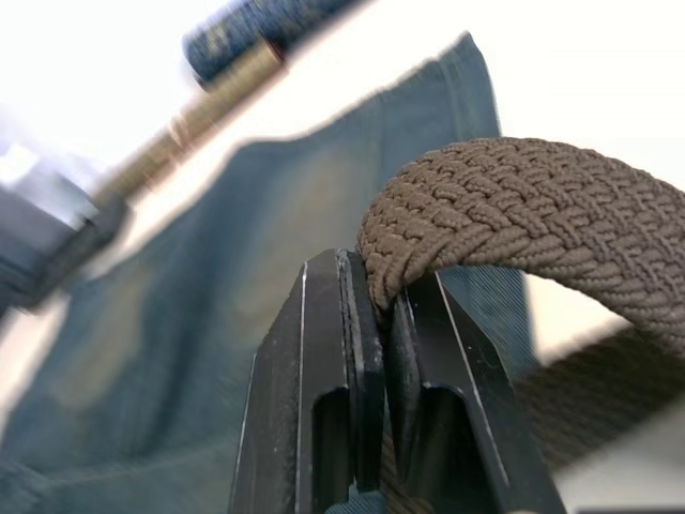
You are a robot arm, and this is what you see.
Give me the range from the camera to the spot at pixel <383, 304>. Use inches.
2.7 inches

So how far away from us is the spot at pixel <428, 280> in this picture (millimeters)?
73 millimeters

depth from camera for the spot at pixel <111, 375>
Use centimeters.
31.0 centimeters

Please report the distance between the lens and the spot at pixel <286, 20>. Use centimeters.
54.1 centimeters

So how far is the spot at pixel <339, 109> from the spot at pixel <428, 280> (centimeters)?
30.0 centimeters

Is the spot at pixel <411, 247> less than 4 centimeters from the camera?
no

